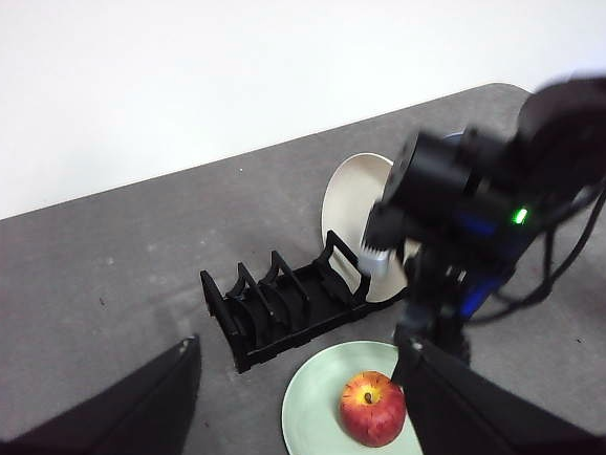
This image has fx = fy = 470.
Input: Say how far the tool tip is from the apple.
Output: 39 cm
